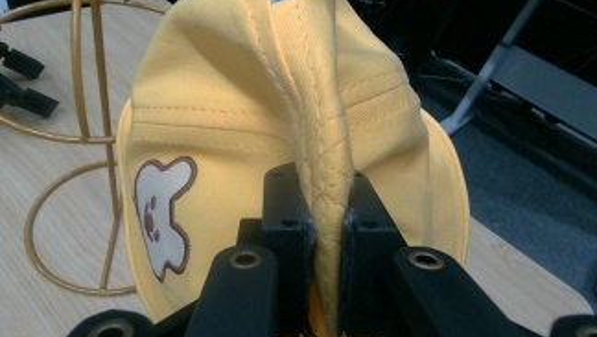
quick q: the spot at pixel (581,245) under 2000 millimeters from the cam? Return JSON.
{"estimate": true}
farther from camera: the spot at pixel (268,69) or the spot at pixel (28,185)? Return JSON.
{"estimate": "spot at pixel (28,185)"}
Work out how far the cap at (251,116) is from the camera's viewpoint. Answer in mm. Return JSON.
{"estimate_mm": 118}
